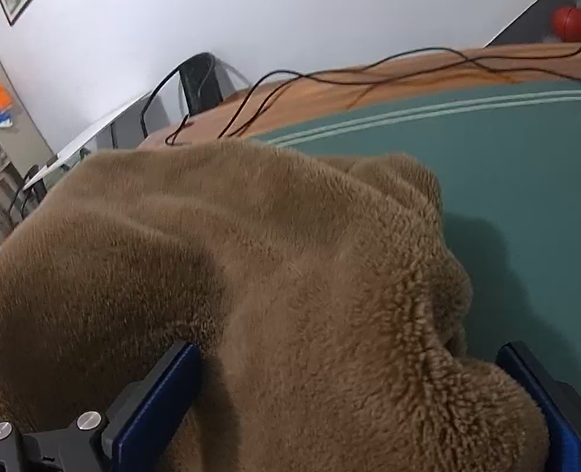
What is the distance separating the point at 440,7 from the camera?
51.89 inches

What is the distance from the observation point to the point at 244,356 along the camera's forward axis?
0.103 metres

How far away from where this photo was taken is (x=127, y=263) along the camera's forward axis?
0.389ft

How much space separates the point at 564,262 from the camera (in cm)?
13.4

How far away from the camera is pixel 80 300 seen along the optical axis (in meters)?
0.110

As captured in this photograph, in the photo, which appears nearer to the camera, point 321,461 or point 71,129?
point 321,461

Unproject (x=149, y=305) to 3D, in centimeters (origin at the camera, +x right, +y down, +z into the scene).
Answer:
(-5.0, 2.4, 11.9)

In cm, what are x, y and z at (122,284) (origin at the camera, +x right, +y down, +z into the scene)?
(-5.9, 1.6, 11.6)

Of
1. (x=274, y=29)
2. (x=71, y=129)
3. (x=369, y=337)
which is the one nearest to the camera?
(x=369, y=337)

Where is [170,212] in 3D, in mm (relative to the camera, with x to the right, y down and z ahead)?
(-48, -9, 137)

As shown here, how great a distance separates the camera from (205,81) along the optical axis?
1.824 m

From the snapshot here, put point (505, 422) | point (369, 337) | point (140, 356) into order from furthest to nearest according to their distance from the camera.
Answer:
1. point (140, 356)
2. point (369, 337)
3. point (505, 422)

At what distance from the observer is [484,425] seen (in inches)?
2.34

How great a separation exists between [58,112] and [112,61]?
842 mm

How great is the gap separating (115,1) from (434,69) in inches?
86.11

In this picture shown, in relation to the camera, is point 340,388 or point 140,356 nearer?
point 340,388

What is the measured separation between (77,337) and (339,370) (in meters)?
0.092

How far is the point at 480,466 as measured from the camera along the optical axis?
55mm

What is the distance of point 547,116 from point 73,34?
8.904 feet

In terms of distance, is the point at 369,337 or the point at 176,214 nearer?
the point at 369,337

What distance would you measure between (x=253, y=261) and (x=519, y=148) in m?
0.200

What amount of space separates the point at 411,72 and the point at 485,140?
0.629ft

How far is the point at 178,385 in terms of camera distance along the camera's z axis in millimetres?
98
